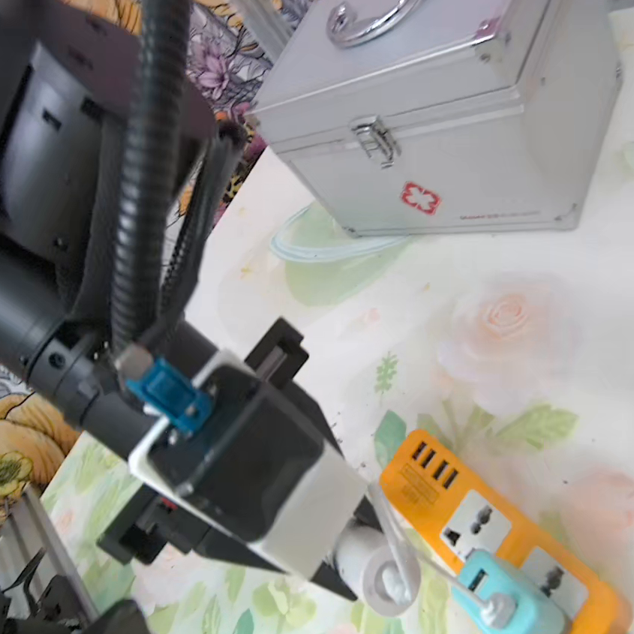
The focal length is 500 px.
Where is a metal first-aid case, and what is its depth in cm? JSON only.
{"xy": [443, 84], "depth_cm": 33.6}
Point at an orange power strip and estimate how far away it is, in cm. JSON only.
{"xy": [458, 512], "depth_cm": 29.3}
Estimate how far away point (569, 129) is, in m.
0.379
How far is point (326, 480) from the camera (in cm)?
14.0
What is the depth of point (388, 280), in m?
0.493
